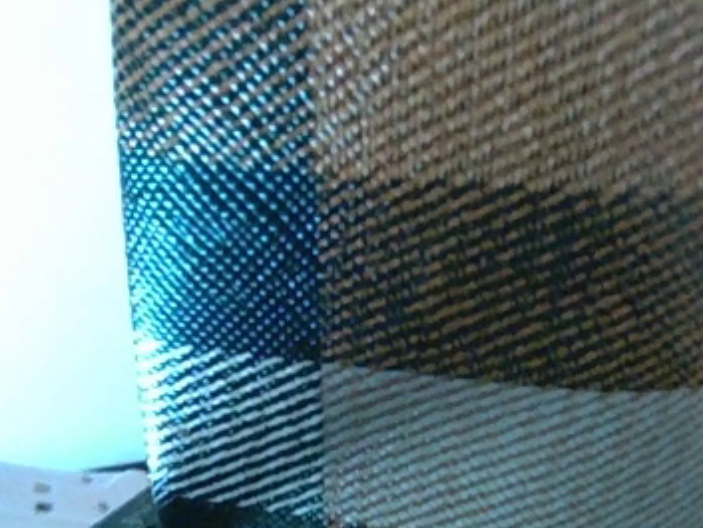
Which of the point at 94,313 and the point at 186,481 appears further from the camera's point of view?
the point at 94,313

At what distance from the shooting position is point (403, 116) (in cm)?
6.0

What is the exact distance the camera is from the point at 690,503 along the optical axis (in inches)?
2.66

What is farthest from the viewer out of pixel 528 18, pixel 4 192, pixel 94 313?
pixel 94 313

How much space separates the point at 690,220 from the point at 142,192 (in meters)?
0.04

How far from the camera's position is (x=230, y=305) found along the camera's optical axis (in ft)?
0.22

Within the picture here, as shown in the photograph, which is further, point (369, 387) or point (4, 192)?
point (4, 192)

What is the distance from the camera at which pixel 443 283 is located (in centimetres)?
6.4

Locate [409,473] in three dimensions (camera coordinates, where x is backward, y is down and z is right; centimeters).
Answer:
(-7.0, 1.9, 0.5)

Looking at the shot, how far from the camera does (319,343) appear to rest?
0.221ft

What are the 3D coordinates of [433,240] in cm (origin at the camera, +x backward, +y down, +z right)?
(-6.3, -0.2, 0.7)

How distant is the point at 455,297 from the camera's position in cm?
6.4

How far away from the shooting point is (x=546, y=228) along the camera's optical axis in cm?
6.1

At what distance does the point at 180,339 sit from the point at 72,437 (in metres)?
0.78

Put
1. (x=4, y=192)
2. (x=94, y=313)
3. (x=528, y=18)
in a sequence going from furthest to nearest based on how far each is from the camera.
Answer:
1. (x=94, y=313)
2. (x=4, y=192)
3. (x=528, y=18)

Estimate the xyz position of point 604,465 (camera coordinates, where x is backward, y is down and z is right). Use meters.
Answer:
(-0.066, 0.017, 0.022)

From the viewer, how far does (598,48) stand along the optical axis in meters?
0.06

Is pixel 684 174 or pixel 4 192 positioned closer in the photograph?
pixel 684 174

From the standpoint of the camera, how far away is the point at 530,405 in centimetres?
6.5

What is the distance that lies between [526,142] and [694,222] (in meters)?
0.01

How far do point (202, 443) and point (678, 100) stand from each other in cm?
5.0
